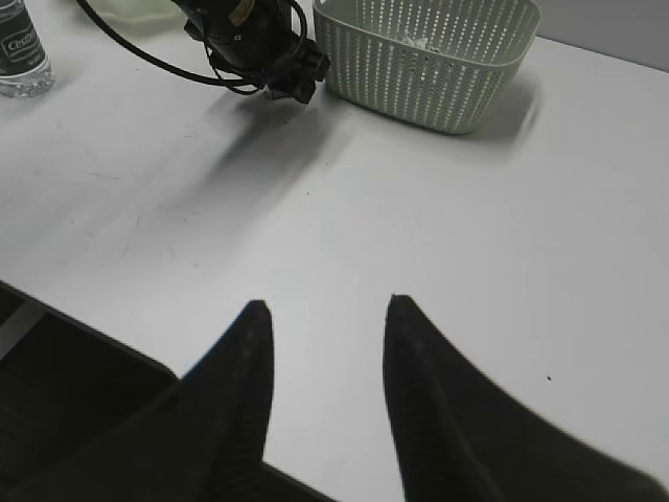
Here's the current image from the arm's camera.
Prompt: delta depth the surface at [78, 410] vs the basket at [429, 53]?
Response: Approximately 0.595 m.

Prompt: Estimate the distance between the camera and the surface at [396, 427].
Response: Approximately 0.109 m.

Prompt: Looking at this photo, what's the depth of the surface at [308, 394]?
Response: Approximately 0.341 m.

